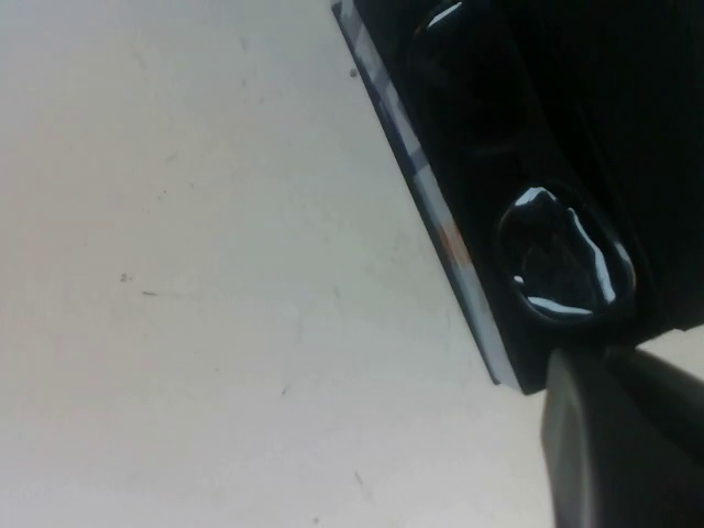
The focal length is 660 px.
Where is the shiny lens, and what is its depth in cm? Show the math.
Position in the image: (567, 259)
Endpoints: (517, 197), (603, 313)
Apparent size = √((603 − 517)² + (313 − 197)²) = 144 px
True size ≈ 5.2 cm
Distance = focal length × true size / apparent size = 660 × 5.2 / 144 = 23.8 cm
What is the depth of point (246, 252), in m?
0.272
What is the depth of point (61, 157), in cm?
26.9
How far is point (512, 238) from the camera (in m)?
0.246
